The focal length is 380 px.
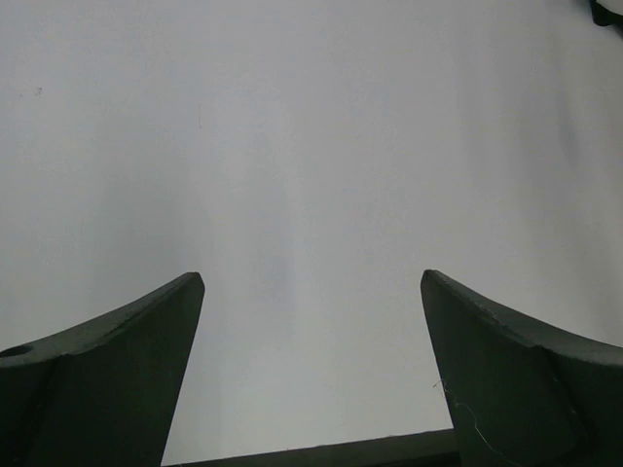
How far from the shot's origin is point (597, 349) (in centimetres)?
7.4

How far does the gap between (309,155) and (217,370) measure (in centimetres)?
22.3

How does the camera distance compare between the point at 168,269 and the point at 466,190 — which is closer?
the point at 168,269

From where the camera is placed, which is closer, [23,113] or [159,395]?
[159,395]

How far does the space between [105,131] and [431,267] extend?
34.4 cm

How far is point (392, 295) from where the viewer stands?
0.386 m

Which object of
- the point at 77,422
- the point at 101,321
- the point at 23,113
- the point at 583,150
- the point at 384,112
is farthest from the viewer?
the point at 583,150

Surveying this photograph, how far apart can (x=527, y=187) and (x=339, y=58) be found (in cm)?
26.7

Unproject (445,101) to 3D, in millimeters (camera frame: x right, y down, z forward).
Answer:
(152, -158, 442)

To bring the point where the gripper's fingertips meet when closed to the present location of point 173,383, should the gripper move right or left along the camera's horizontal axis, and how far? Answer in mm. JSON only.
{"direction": "left", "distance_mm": 43}

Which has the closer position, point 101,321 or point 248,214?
point 101,321

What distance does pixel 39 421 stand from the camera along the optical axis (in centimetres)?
6.3

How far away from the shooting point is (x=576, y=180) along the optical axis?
47.3 centimetres

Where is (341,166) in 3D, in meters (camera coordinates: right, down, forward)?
(0.027, -0.072, 0.395)

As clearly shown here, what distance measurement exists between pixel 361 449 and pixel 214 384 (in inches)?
5.95

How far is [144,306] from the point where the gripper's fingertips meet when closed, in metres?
0.064

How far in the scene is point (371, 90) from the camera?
41.9cm

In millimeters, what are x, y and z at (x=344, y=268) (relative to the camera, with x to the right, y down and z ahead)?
(29, 31, 378)

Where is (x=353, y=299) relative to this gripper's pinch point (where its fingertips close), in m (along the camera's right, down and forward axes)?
(0.040, 0.044, 0.226)

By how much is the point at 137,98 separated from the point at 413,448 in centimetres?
42.5

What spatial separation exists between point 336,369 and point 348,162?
207 millimetres

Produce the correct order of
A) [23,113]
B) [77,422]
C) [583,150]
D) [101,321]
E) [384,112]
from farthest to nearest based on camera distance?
[583,150]
[384,112]
[23,113]
[101,321]
[77,422]

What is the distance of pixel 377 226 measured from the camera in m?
0.394

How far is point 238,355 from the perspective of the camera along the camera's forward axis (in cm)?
34.0

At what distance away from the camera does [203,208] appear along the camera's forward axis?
35.3 cm

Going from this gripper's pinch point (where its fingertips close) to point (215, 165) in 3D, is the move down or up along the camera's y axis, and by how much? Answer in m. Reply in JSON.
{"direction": "up", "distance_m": 0.085}

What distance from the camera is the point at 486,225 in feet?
1.404
